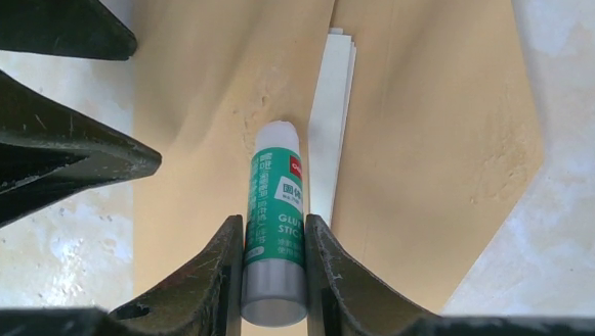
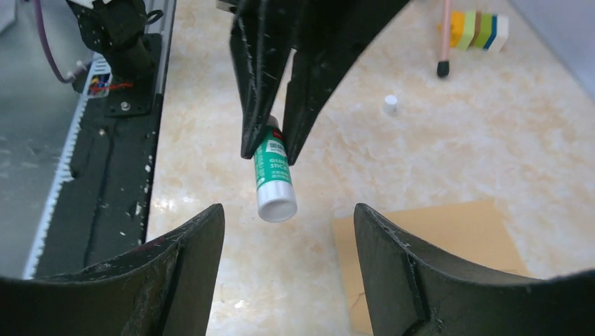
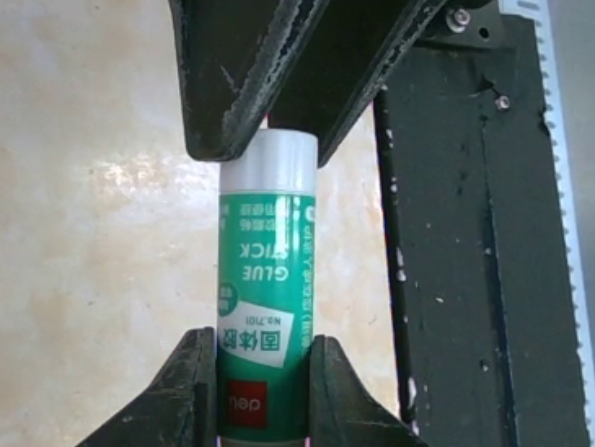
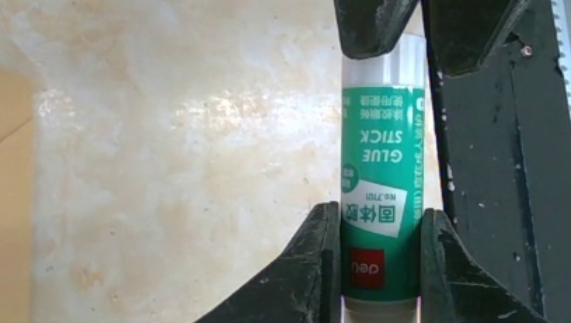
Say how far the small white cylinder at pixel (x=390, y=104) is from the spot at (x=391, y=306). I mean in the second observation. The distance separating the small white cylinder at pixel (x=390, y=104) and the spot at (x=391, y=306) is roughly 416 mm.
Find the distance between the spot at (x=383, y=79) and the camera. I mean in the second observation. As far as I can tell, the spot at (x=383, y=79) is 518 mm from the camera.
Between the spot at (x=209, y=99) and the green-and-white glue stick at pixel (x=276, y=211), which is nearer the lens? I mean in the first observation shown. Of the green-and-white glue stick at pixel (x=276, y=211) and the spot at (x=209, y=99), the one in front from the camera's view is the green-and-white glue stick at pixel (x=276, y=211).
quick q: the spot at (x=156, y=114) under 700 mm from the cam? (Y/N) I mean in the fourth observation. Y.
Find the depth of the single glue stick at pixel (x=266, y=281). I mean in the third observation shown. Relative to the camera, the single glue stick at pixel (x=266, y=281) sits at a depth of 133 mm.
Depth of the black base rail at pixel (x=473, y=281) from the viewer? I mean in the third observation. Looking through the camera, the black base rail at pixel (x=473, y=281) is about 383 mm away.
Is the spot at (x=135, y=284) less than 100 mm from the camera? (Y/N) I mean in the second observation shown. Y.
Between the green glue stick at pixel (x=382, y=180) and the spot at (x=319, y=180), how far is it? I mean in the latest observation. The estimated distance from the green glue stick at pixel (x=382, y=180) to the spot at (x=319, y=180) is 222 mm.
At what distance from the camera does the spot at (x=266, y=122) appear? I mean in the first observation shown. The picture puts the spot at (x=266, y=122) at a depth of 187 mm.
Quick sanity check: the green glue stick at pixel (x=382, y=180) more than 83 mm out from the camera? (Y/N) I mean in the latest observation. Y.
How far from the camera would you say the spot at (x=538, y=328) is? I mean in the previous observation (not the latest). The camera sees the spot at (x=538, y=328) at a depth of 394 mm.
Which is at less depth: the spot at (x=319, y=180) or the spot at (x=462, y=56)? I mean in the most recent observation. Checking the spot at (x=319, y=180) against the spot at (x=462, y=56), the one with less depth is the spot at (x=462, y=56).
